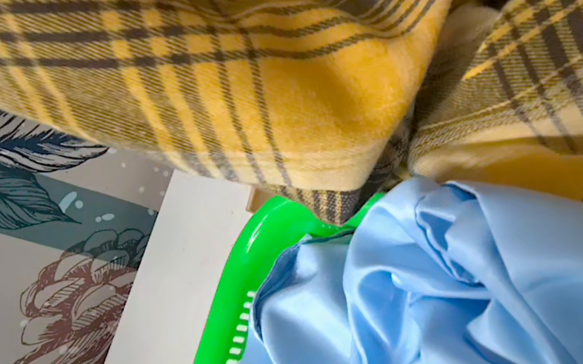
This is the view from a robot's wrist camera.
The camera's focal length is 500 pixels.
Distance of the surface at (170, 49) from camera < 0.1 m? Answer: No.
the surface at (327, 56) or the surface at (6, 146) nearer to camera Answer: surface at (327, 56)
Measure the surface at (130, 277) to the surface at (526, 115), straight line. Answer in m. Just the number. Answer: 0.722
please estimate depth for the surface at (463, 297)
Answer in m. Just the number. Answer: 0.161
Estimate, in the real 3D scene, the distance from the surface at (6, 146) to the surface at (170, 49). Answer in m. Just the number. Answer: 0.621
